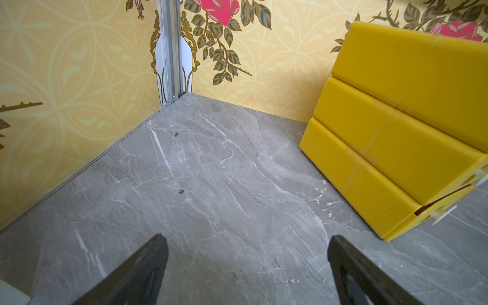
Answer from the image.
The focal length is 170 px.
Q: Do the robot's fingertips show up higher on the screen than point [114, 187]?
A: No
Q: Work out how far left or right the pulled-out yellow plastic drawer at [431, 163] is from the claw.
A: Right: 7.9 inches
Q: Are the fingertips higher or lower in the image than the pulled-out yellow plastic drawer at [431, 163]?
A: Lower
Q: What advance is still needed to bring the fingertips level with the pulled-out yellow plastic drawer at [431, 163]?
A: 3.7 inches
